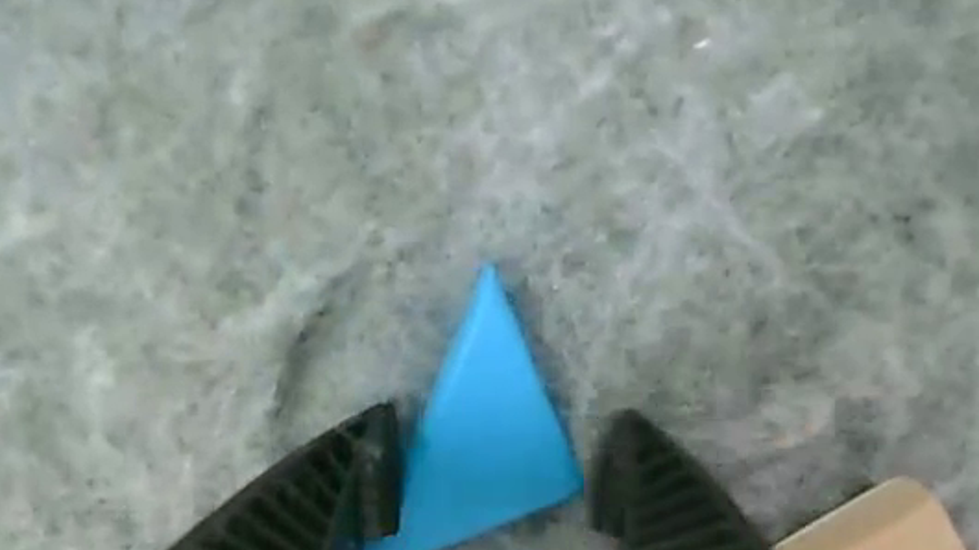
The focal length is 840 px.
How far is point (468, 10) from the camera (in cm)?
10.9
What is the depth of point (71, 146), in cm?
10.9
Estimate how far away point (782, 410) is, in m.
0.127
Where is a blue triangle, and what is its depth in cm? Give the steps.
Position in the image: (484, 412)
Edge pixels: (417, 419), (580, 488)
Span in pixels = √((580 - 417)² + (488 - 419)²) = 177 px
Real span ≈ 2.6 cm
Depth = focal length × real span / span in pixels = 840 × 2.6 / 177 = 12.3 cm
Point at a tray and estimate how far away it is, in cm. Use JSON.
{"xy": [882, 526], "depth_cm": 12.6}
